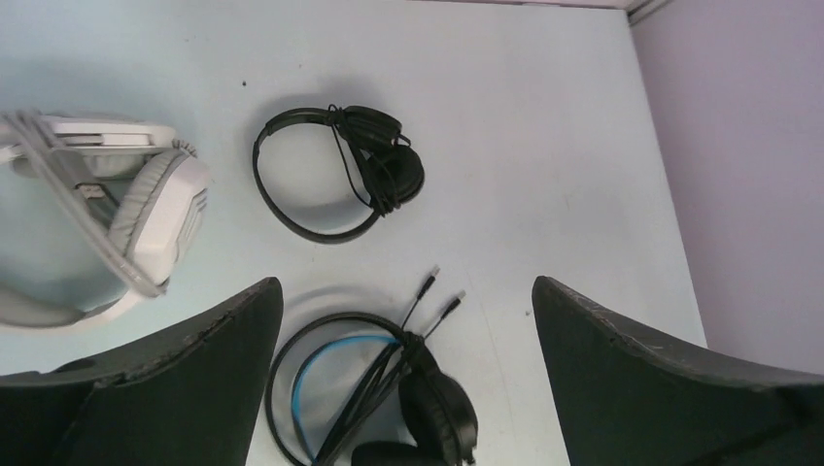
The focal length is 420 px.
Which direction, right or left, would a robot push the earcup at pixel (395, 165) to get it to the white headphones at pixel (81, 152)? left
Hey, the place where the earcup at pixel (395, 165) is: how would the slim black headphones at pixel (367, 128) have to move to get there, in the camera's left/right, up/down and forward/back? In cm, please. 2.9 to the right, 3.7 down, 1.8 forward
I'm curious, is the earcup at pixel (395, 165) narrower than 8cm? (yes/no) yes
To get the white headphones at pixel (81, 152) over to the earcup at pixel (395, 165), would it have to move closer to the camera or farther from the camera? farther
